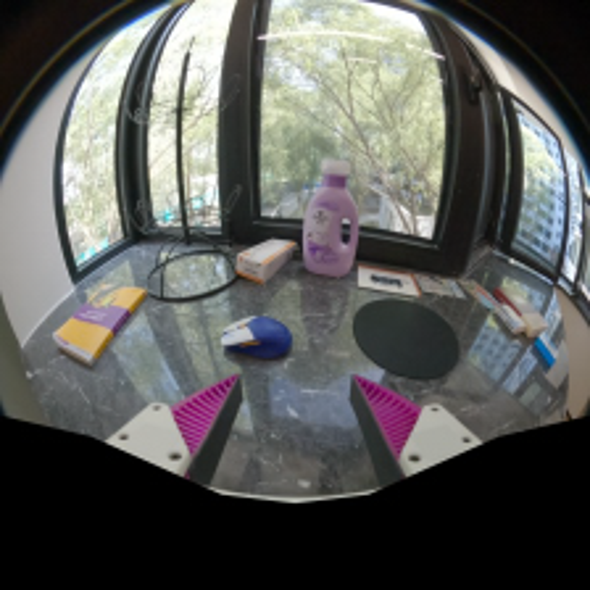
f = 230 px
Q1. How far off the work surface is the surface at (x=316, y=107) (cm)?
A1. 43.6cm

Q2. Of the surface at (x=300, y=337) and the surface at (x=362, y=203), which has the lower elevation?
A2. the surface at (x=300, y=337)

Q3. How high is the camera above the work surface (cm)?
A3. 26.0cm

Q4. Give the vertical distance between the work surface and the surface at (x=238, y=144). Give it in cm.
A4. 32.0cm

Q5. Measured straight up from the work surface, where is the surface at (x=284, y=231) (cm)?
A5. 6.9cm

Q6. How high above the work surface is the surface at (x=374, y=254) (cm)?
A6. 3.0cm

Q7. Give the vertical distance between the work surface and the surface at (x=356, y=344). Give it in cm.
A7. 0.0cm

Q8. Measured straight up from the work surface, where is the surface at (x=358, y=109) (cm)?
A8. 44.0cm

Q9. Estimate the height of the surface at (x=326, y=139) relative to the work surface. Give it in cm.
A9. 33.6cm

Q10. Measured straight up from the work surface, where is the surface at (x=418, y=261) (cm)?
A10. 3.3cm

